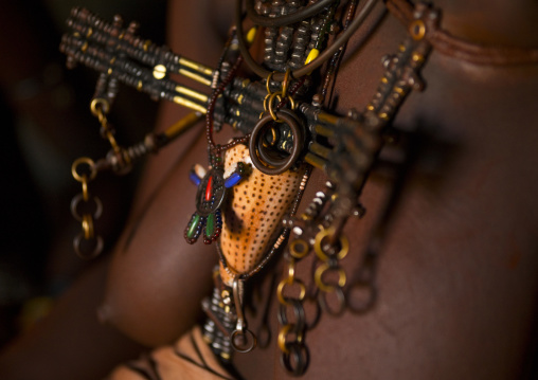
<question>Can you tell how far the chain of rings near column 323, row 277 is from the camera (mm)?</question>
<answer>406 mm</answer>
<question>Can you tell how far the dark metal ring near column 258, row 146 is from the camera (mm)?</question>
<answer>409 mm</answer>
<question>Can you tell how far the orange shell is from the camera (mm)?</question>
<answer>444 mm</answer>
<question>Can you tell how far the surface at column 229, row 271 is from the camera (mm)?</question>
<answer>462 mm</answer>
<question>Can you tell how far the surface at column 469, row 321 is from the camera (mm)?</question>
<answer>381 mm</answer>
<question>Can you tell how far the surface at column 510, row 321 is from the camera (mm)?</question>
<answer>381 mm</answer>
